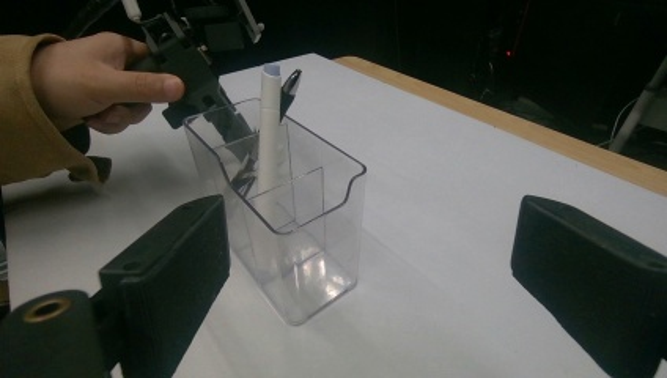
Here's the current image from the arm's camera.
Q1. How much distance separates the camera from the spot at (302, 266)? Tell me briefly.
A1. The depth of the spot at (302, 266) is 0.191 metres.

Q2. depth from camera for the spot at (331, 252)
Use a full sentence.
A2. The camera is separated from the spot at (331, 252) by 0.201 metres.

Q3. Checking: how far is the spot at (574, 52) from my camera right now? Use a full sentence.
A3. As far as I can tell, the spot at (574, 52) is 1.603 metres from the camera.

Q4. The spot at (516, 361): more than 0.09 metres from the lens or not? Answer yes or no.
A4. Yes.

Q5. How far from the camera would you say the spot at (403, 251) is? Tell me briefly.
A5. The depth of the spot at (403, 251) is 0.274 metres.

